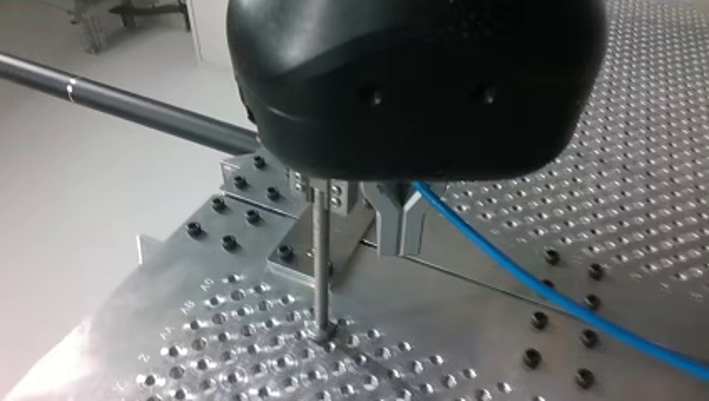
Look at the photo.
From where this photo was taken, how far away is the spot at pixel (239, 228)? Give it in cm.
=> 37.3 centimeters.
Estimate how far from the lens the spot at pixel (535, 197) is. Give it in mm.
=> 421 millimeters.
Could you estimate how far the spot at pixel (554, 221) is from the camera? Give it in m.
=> 0.400 meters.
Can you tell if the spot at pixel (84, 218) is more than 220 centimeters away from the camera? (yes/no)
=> No.
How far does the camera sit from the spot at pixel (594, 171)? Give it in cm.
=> 45.2 centimeters.
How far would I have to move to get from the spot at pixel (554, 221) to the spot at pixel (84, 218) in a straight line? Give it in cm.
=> 133.9 centimeters.
